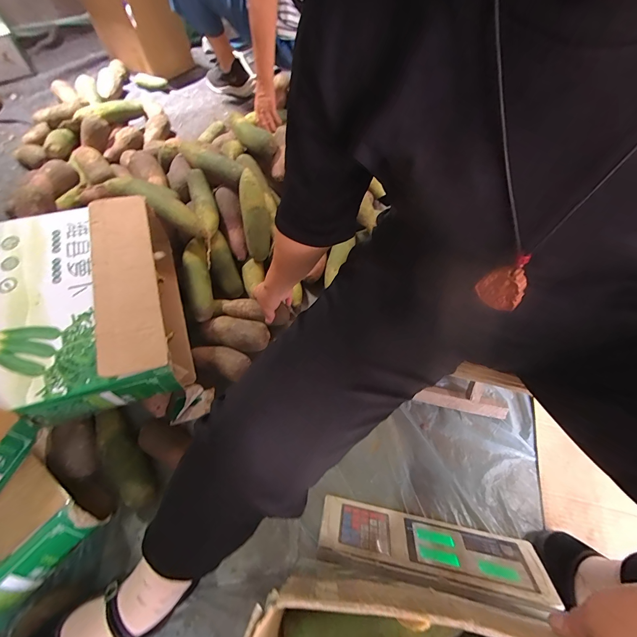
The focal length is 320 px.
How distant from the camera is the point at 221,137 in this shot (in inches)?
41.69

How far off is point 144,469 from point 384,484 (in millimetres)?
420

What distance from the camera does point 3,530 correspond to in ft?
1.42

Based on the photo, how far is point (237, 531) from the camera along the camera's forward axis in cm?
34.7

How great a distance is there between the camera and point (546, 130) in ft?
0.55

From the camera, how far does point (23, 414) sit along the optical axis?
18.01 inches

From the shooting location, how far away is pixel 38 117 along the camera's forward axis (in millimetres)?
1058

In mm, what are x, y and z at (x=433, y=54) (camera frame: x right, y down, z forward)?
(60, -138, 165)

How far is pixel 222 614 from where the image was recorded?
1.585 feet

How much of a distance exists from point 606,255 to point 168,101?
1.53m

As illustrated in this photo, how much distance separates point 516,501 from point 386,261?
514 mm

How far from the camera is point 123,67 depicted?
4.420 feet

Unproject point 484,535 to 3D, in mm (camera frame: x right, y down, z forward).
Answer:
(271, 354, 514)

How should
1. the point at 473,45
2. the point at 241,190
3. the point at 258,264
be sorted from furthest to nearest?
the point at 258,264 > the point at 241,190 > the point at 473,45

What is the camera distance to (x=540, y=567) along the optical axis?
1.528 ft

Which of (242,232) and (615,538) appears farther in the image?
(242,232)

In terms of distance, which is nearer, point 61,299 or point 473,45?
point 473,45

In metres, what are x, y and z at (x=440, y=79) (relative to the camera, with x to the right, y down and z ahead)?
(0.066, -0.130, 0.171)

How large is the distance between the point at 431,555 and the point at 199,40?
200.6cm

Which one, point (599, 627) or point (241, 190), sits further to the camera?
point (241, 190)

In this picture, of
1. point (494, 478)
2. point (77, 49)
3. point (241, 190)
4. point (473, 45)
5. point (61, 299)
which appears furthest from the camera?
point (77, 49)

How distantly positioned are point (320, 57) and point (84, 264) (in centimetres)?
53.3

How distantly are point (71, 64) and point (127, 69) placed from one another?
0.23 m
